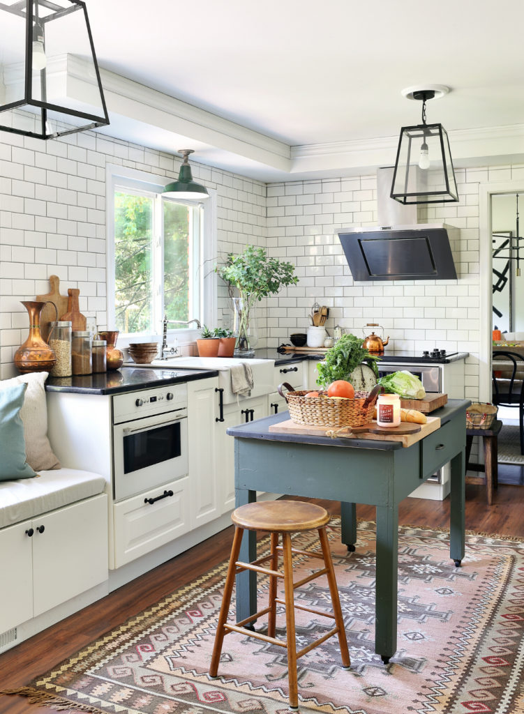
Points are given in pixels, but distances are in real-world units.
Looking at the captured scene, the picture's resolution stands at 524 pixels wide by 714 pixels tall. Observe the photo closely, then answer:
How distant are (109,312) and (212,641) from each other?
2264 mm

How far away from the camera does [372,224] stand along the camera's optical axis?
5.77 meters

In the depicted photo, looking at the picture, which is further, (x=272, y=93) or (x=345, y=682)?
(x=272, y=93)

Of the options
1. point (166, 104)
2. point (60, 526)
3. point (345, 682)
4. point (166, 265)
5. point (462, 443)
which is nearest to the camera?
point (345, 682)

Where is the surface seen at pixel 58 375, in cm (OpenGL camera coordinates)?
(-109, -10, -359)

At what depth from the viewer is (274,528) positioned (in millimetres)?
2287

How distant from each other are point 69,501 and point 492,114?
378 cm

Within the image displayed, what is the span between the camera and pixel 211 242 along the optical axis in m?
5.39

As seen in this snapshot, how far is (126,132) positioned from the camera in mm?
4164

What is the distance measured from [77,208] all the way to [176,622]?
242 centimetres

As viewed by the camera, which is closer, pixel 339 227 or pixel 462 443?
pixel 462 443

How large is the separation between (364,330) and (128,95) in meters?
2.90

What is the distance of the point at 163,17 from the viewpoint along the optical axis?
10.1 ft

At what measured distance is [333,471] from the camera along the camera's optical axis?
8.38 feet

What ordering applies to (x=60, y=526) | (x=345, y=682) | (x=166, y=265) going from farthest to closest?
(x=166, y=265), (x=60, y=526), (x=345, y=682)

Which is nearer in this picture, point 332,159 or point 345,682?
point 345,682

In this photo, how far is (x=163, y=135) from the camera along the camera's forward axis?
4.29m

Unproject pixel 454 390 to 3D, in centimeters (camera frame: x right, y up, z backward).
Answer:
(152, -27, -527)

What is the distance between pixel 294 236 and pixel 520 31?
10.2 feet

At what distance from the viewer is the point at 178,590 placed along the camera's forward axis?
328cm

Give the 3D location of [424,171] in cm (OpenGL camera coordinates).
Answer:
(98, 112, -404)

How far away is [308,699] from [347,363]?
1283 millimetres

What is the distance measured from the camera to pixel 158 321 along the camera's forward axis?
16.0ft
